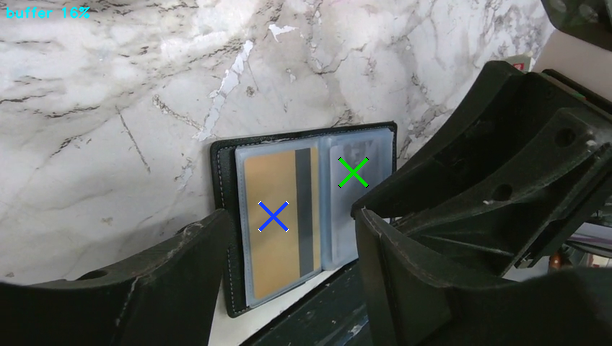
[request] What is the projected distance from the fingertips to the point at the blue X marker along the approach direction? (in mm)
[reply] About 19 mm
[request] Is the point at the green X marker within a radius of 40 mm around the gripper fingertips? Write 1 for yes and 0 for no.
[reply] 0
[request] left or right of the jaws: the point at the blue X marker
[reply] Left
